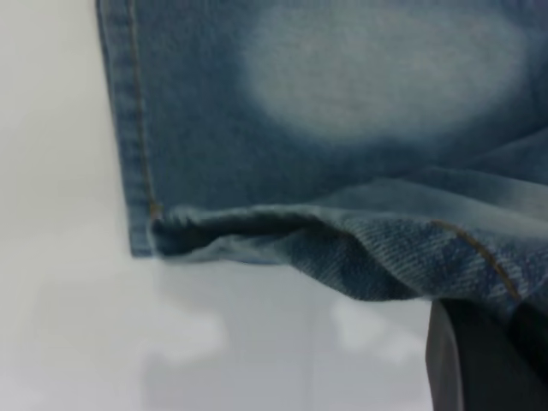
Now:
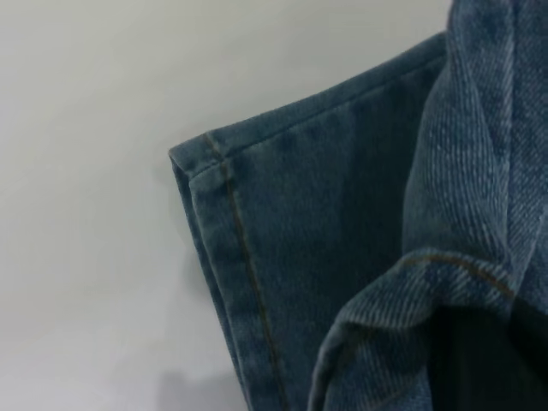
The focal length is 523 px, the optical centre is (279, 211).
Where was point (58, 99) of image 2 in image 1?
out of view
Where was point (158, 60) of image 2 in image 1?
out of view
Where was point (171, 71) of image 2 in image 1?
out of view
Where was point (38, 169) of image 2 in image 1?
out of view
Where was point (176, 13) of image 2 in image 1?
out of view
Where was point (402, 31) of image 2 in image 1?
out of view
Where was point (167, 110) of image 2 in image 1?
out of view
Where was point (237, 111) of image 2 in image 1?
out of view
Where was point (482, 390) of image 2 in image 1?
on the gripper
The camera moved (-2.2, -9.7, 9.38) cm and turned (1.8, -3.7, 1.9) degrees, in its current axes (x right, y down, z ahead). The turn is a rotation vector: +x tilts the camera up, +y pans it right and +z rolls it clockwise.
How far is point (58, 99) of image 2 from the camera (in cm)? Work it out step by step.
In image 1: out of view, so can't triangulate
Estimated depth ≈ 24.4 cm
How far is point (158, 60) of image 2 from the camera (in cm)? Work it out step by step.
In image 1: out of view, so can't triangulate
Estimated depth ≈ 25.0 cm
